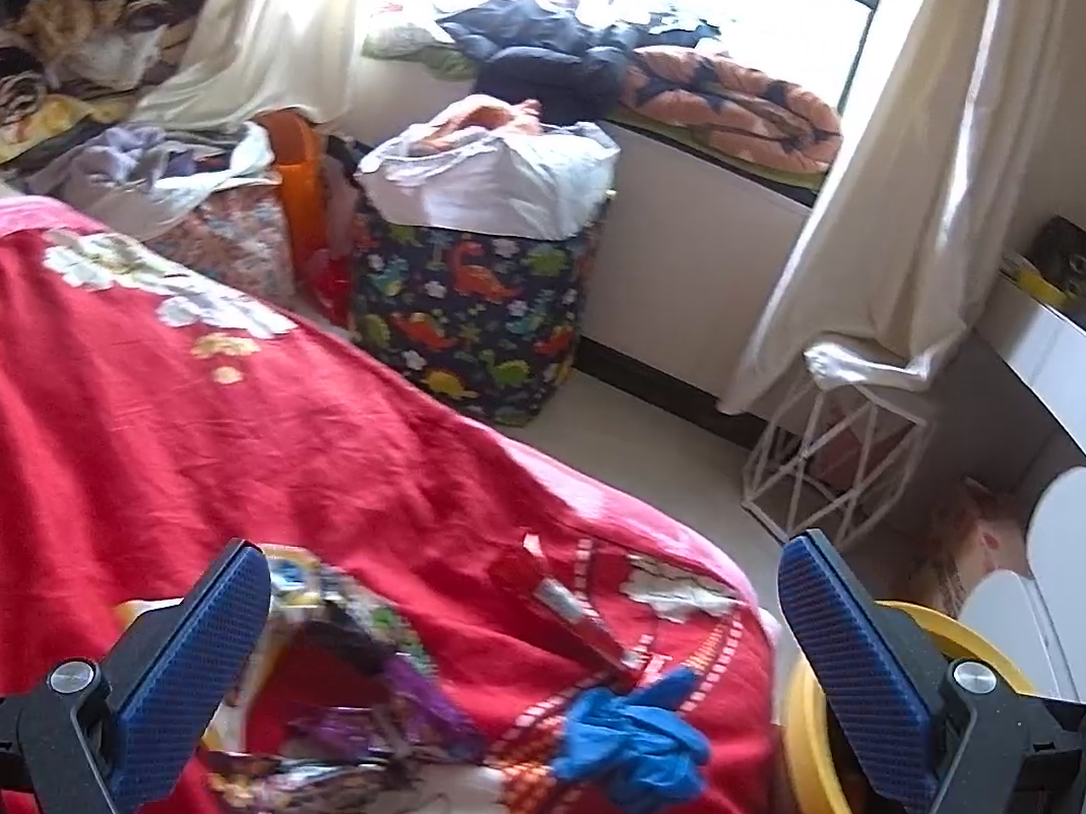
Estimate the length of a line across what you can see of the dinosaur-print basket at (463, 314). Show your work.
Real span ≈ 50.6 cm
Opposite edges: (351, 306), (580, 315)
Span in pixels = √((580 - 351)² + (315 - 306)²) = 229 px
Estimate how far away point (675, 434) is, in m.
1.551
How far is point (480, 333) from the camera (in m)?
1.246
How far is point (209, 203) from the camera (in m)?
1.173
